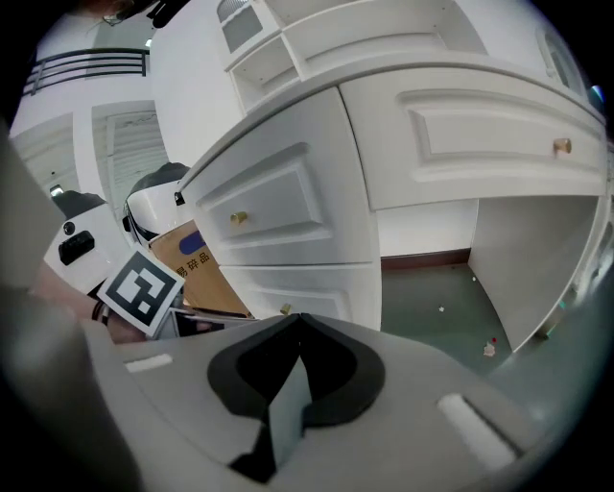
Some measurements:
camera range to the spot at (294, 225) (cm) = 21
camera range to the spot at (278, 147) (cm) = 16
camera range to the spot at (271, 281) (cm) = 29
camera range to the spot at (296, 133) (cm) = 14
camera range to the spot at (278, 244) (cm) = 24
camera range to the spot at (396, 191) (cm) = 14
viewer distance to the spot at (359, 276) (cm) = 21
